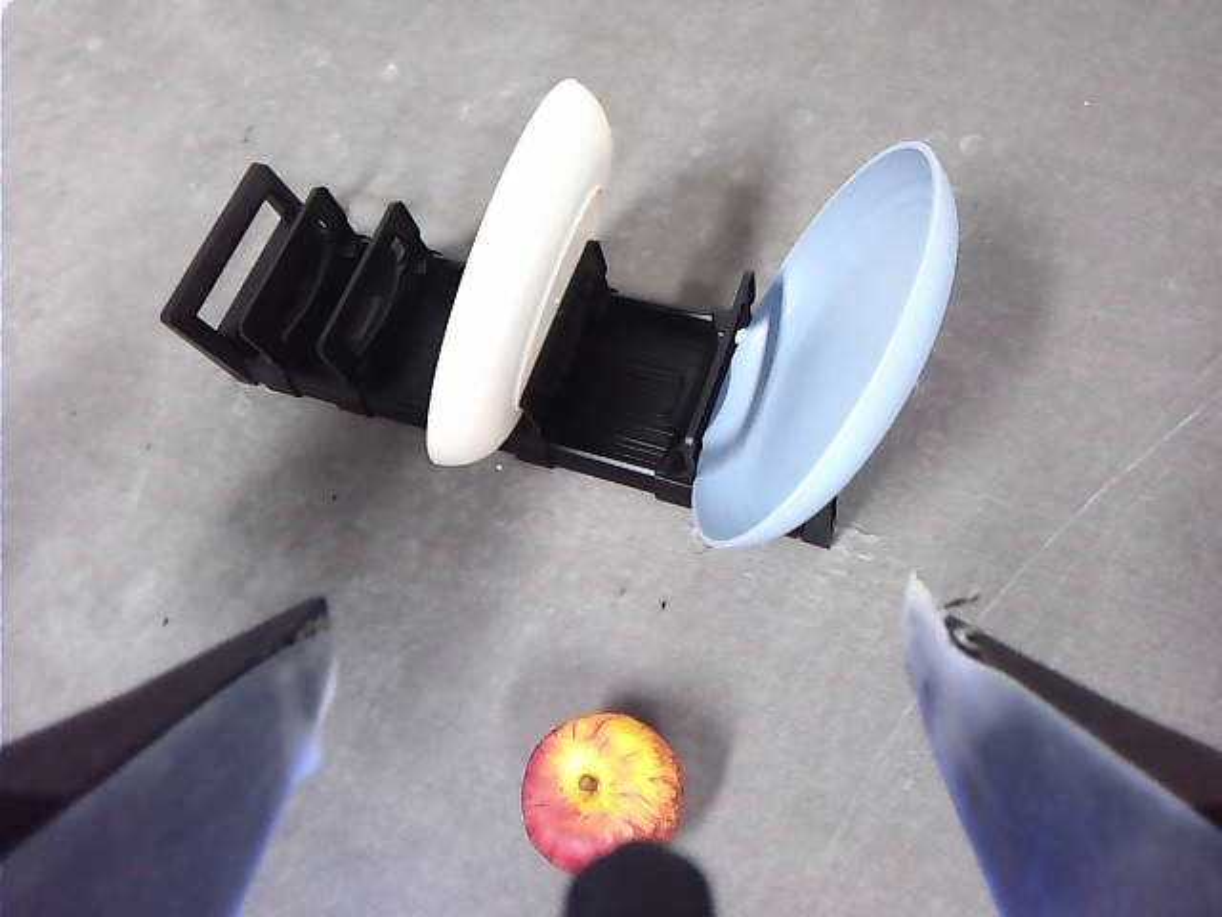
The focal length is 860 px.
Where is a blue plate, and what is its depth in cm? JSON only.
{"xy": [837, 339], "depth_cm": 40.6}
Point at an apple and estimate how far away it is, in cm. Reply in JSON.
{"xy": [604, 778], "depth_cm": 37.9}
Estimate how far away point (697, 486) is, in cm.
45.3
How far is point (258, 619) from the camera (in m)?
0.502
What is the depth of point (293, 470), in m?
0.538
